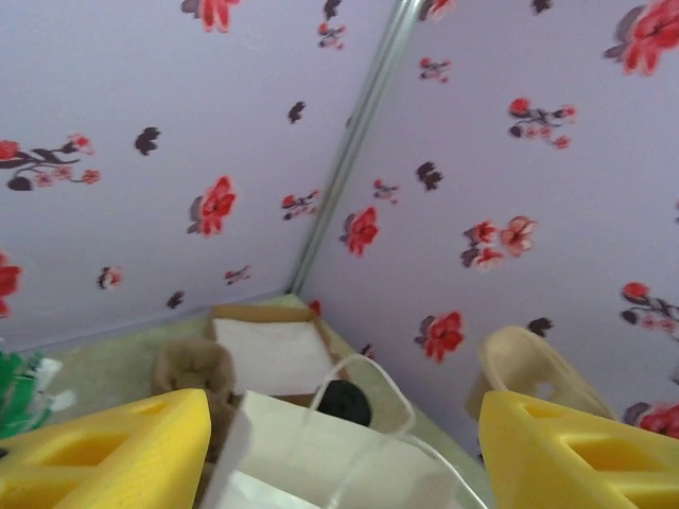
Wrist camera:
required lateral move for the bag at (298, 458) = left
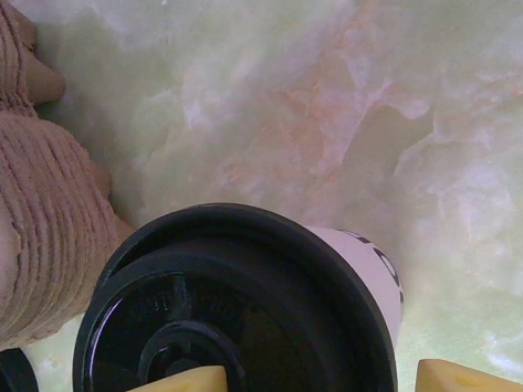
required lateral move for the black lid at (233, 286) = left
